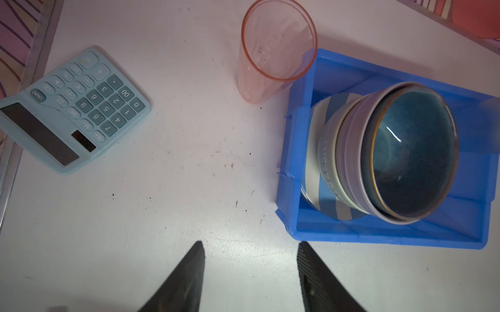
1. To keep a napkin apart from the pale teal calculator near 73,107, which side of the photo, left or right, should it be placed on?
Right
2. Coming at the pale teal calculator near 73,107 from the side nearest the gripper: is that from the left or right in the image?
Right
